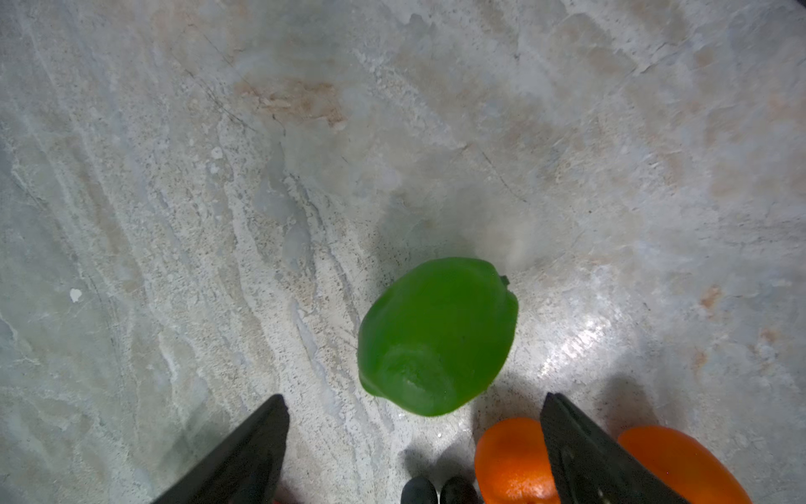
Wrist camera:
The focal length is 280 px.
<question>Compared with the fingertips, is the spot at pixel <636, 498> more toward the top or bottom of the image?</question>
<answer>Bottom.</answer>
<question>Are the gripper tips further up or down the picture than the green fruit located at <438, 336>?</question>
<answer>Down.</answer>
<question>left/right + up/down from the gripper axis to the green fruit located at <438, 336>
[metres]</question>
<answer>Right: 0.009m / up: 0.022m.</answer>
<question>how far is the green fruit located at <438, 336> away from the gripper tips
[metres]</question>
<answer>0.025m.</answer>
